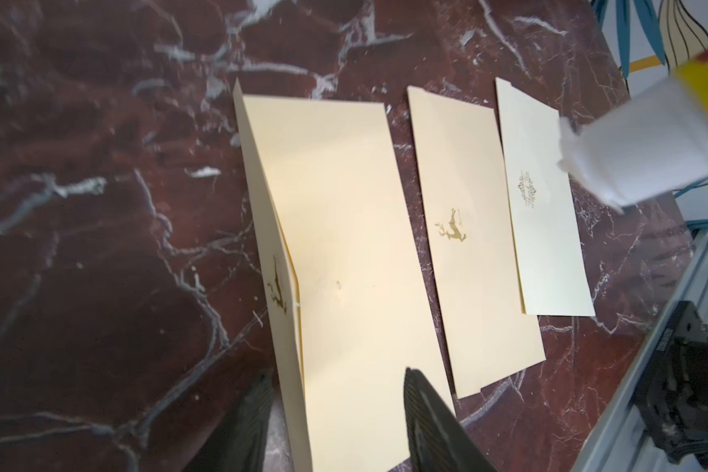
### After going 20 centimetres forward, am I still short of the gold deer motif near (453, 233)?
No.

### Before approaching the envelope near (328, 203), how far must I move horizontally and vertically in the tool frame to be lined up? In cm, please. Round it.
Left by 1 centimetre, then up by 2 centimetres.

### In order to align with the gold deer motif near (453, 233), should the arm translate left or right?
Right.

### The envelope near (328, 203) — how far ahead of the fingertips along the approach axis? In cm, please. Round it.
10 centimetres.

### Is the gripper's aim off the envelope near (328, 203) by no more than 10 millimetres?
No.

